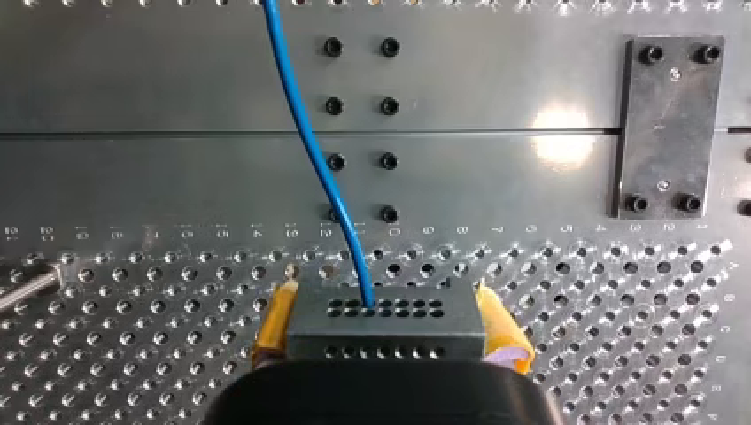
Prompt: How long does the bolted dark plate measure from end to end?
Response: 99 mm

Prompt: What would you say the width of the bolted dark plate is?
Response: 52 mm

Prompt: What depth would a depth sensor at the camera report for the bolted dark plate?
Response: 295 mm

